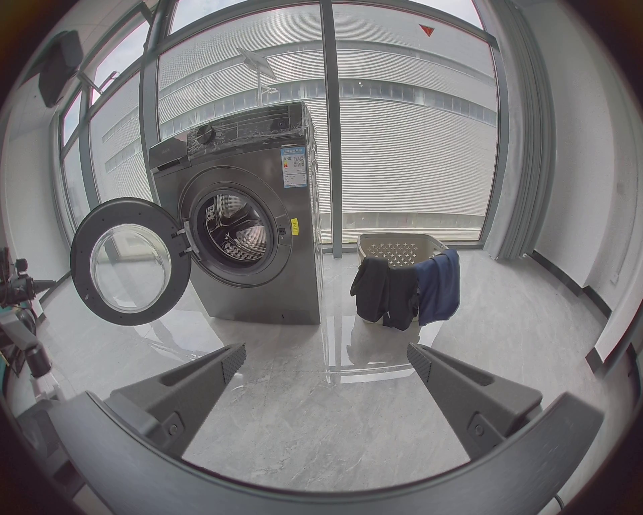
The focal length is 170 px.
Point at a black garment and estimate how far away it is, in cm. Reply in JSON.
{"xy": [369, 287], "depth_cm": 59.0}
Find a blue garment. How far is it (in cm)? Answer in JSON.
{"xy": [438, 274], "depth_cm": 55.4}
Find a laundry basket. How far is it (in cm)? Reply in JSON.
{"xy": [403, 249], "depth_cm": 82.3}
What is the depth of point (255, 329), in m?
0.767
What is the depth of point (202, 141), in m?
0.391
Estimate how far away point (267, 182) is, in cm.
46.9
